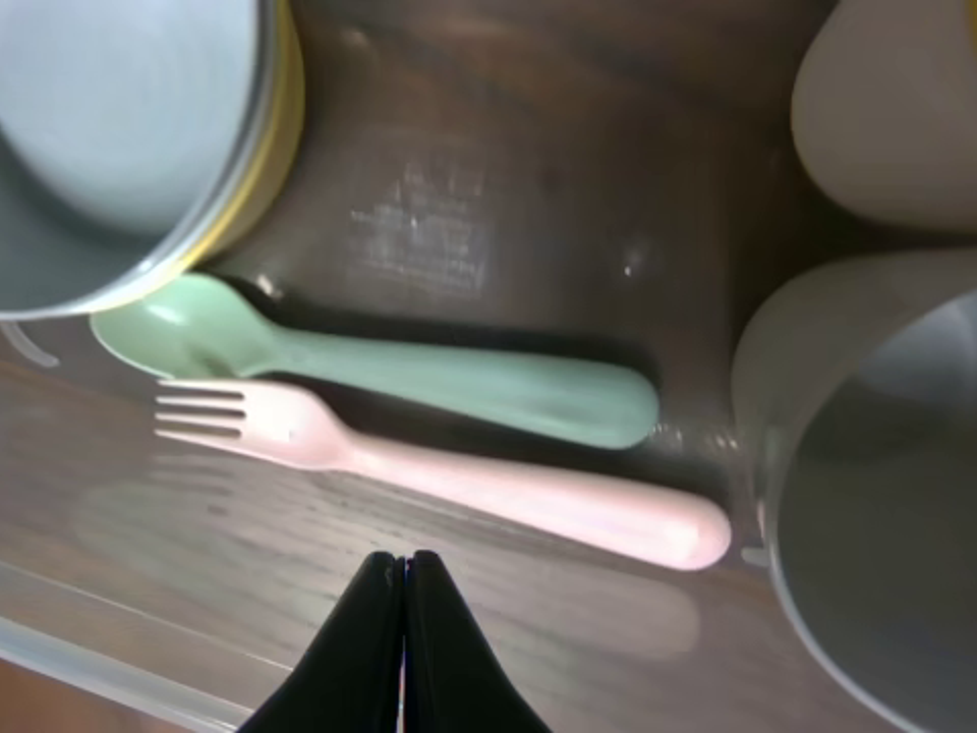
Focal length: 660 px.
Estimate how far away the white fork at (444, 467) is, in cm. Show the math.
True size: about 16.7 cm
Endpoints: (169, 396), (728, 541)
Size in pixels = sqrt((728 - 169)^2 + (541 - 396)^2) = 577 px
Depth = focal length * true size / size in pixels = 660 * 16.7 / 577 = 19.1 cm
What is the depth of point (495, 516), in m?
0.193
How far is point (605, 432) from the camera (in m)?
0.174
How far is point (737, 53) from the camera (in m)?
0.166
